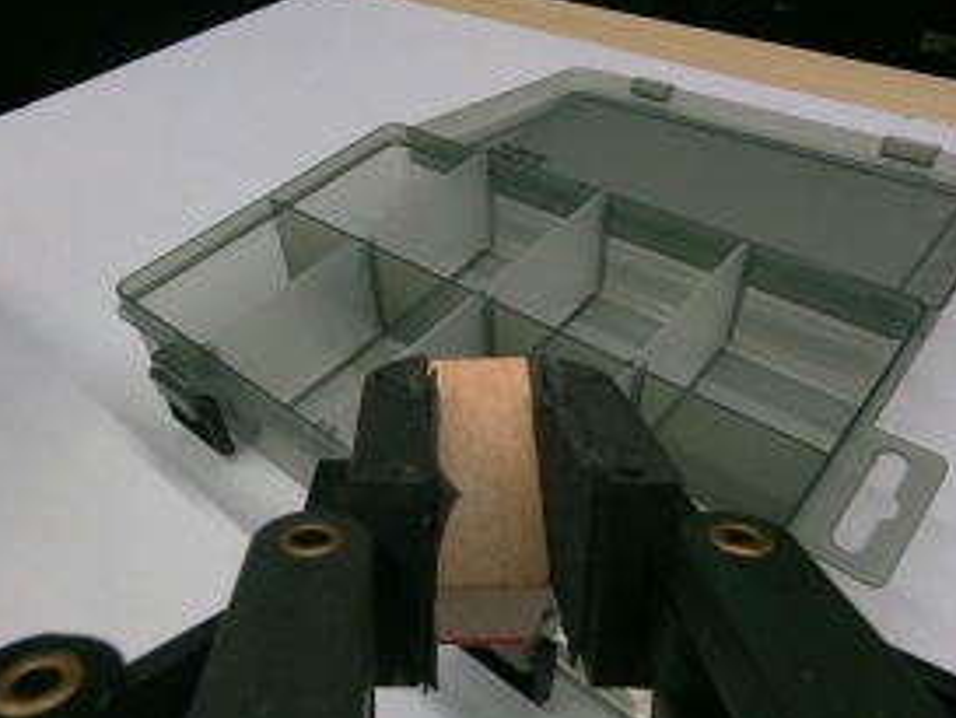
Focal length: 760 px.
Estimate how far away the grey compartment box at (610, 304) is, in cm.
22.5
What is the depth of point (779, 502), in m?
0.181
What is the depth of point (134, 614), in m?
0.201
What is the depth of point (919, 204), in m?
0.286
